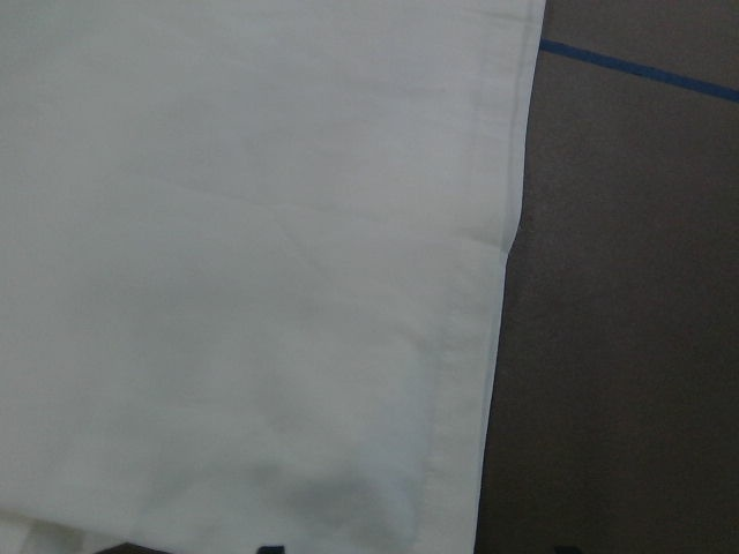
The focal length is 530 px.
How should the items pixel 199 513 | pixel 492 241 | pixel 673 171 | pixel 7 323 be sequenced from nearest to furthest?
pixel 199 513 → pixel 7 323 → pixel 492 241 → pixel 673 171

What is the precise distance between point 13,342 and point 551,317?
0.765 ft

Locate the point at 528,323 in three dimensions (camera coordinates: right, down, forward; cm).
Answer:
(7.3, 2.3, 24.9)

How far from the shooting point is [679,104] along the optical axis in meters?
0.324

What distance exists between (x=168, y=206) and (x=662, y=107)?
0.944ft

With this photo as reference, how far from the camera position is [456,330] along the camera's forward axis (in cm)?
24.0

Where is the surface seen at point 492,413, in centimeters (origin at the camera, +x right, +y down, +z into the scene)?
(5.2, 5.9, 22.8)

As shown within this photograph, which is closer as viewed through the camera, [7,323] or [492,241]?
[7,323]

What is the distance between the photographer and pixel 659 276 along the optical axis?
10.55 inches

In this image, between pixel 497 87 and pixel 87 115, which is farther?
pixel 497 87

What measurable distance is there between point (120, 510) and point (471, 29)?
0.314 meters

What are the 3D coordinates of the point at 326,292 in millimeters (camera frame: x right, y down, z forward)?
(-20, 8, 241)

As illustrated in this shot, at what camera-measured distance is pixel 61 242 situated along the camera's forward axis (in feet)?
0.780

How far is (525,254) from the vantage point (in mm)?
266

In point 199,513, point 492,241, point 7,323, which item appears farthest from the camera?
point 492,241

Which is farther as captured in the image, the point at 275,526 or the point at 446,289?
the point at 446,289

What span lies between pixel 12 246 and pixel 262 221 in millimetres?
109

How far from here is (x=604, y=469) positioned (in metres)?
0.223

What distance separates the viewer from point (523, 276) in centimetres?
26.0

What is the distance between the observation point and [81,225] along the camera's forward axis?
0.243 m

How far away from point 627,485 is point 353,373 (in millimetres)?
122

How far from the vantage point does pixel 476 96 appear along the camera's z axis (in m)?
0.305

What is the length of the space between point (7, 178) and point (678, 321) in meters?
0.326
